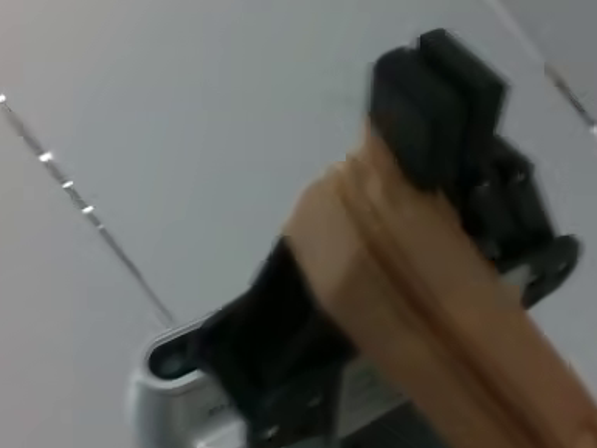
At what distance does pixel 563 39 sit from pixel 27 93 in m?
0.457

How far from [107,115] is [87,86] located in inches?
1.18

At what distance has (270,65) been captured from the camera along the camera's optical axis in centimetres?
82.2

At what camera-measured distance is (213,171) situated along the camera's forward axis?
2.663 ft

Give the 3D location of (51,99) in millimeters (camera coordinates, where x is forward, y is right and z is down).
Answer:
(809, -205, -105)

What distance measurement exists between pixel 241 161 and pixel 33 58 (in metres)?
0.192

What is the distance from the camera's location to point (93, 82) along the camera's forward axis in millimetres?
812

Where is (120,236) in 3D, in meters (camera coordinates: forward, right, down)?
(0.804, -0.148, 0.010)

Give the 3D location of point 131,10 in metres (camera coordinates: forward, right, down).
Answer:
(0.819, -0.143, -0.184)

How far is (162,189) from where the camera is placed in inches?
31.82

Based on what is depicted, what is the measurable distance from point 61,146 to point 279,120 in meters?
0.183

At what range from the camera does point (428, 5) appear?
0.834m

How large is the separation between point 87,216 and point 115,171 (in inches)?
1.72

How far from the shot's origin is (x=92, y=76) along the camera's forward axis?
31.99 inches

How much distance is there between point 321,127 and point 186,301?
18.8 centimetres

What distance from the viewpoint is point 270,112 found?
81.9 centimetres

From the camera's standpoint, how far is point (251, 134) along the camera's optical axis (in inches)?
32.13

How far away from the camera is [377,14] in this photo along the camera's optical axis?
831mm
